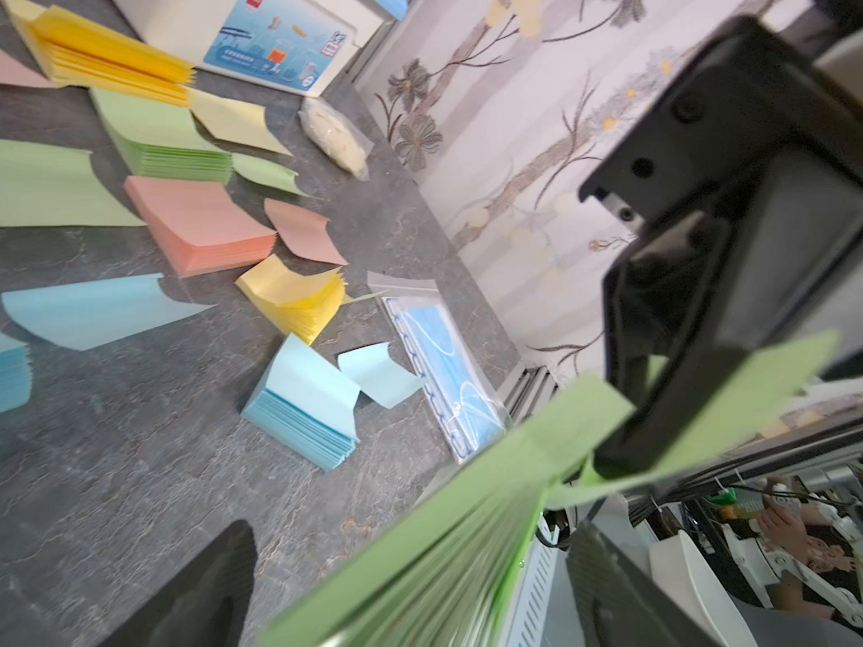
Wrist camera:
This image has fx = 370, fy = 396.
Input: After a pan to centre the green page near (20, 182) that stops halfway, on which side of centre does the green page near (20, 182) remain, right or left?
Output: left
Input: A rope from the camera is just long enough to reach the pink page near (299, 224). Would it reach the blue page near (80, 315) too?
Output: yes
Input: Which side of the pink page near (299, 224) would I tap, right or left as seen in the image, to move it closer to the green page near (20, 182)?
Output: right
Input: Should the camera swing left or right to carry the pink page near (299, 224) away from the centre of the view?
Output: right
